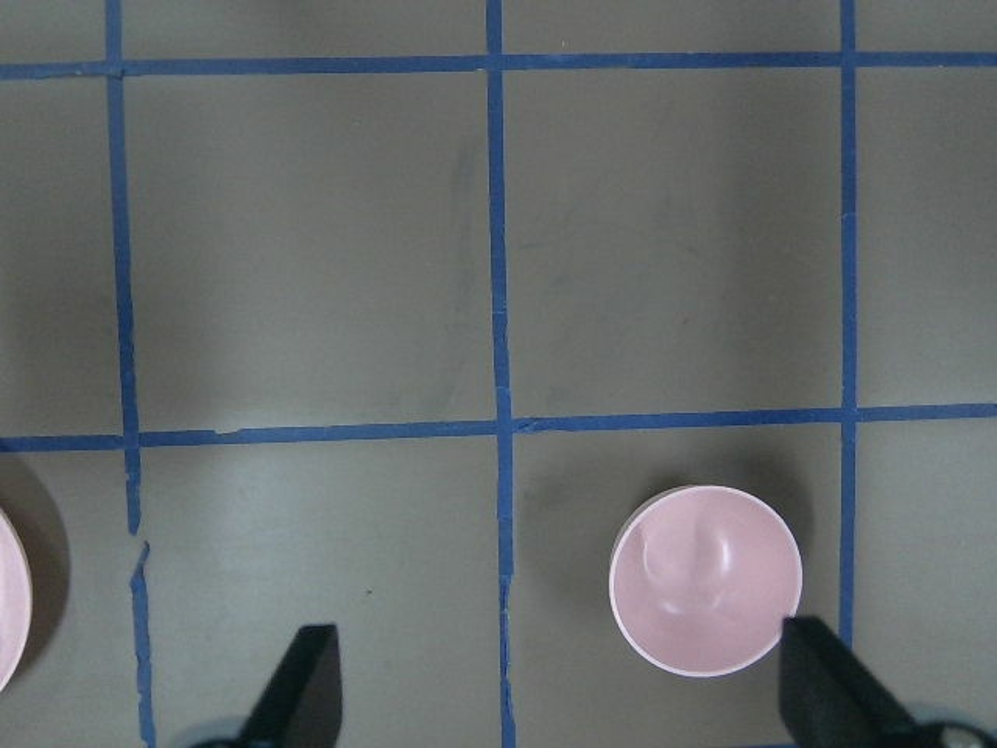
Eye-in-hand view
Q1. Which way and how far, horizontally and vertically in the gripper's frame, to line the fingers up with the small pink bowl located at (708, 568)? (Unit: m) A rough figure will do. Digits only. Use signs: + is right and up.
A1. (+0.12, -0.11)

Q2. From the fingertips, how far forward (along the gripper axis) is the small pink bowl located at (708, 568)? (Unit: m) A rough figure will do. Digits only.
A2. 0.32

